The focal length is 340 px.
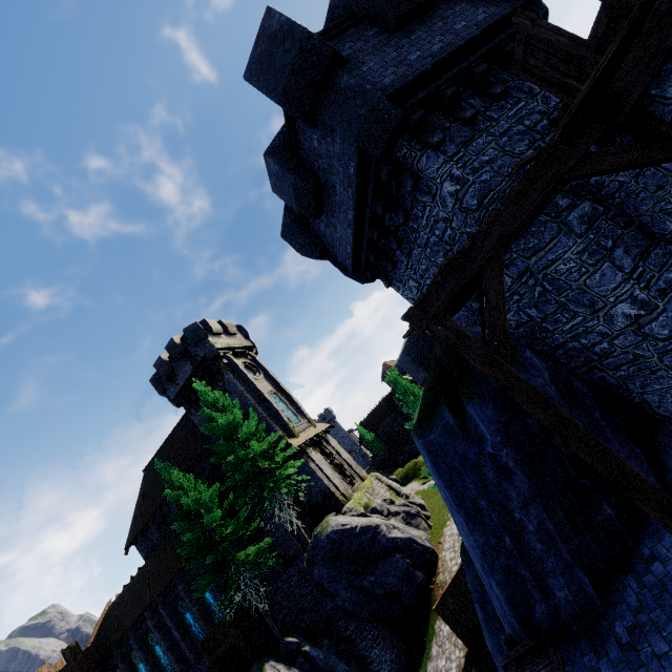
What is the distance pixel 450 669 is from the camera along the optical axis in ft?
48.7

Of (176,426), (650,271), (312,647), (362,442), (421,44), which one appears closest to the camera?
(650,271)

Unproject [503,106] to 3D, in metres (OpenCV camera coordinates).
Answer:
(3.49, -4.78, 7.00)

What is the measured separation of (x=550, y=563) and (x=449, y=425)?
253 cm

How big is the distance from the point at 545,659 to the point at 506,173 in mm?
8193

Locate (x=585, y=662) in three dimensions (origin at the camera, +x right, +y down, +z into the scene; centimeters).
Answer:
(353, 461, 475)

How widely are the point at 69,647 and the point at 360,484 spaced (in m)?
27.9

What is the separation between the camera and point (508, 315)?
767cm

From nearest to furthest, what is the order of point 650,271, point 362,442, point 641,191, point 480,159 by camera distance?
point 641,191
point 650,271
point 480,159
point 362,442

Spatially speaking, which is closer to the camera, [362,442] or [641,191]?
[641,191]

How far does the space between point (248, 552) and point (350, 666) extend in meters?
8.41

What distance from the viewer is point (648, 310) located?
528cm

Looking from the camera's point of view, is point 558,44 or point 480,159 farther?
point 480,159

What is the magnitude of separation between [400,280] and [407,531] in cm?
1764

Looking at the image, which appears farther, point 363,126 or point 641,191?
point 363,126

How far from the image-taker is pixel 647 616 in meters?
4.55

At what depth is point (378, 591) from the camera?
19.0 m

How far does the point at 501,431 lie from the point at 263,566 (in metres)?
23.2

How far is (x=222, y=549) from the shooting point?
65.2 ft

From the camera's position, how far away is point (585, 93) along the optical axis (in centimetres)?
372

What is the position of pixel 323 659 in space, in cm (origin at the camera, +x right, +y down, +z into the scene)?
(-68, 1830, 1898)

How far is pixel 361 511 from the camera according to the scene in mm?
24328

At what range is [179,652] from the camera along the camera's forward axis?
2725cm
